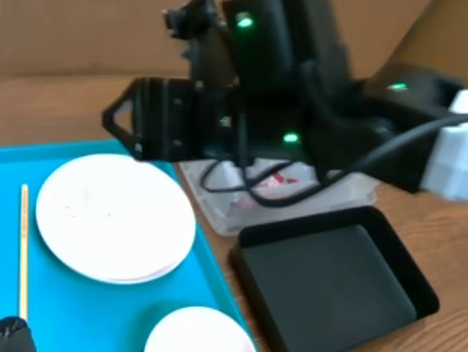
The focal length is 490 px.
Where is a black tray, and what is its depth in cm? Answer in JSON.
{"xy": [338, 290], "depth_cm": 68.1}
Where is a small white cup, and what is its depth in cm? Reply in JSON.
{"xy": [200, 349], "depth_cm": 52.2}
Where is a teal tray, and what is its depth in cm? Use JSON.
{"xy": [93, 319], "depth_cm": 51.3}
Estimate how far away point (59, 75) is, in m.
0.727
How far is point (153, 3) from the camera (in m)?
0.707
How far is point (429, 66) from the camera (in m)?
1.092
